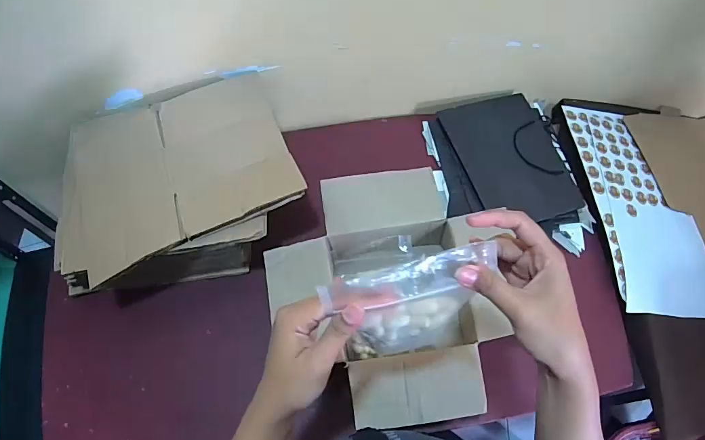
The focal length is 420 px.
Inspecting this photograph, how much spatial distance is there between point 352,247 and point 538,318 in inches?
17.30

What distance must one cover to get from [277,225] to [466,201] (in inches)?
14.31

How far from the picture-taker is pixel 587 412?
28.5 cm

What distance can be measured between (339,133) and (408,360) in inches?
19.98

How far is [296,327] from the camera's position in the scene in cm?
31.0

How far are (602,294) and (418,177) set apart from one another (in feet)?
1.43

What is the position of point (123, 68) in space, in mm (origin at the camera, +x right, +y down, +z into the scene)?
(-602, -438, 954)

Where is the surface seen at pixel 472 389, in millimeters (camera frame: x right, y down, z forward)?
(171, 230, 528)

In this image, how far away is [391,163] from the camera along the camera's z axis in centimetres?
83.3

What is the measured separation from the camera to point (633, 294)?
643mm

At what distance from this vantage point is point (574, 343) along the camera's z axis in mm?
282

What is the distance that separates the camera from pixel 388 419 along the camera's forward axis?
0.53 metres

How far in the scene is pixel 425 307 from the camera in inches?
14.27

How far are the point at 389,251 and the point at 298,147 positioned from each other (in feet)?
1.02

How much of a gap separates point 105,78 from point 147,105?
0.43 m

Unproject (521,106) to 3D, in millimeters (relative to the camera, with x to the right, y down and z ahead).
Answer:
(368, -262, 843)

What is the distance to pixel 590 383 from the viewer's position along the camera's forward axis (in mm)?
286

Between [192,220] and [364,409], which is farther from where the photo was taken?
[192,220]

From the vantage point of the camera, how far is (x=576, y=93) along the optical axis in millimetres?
894
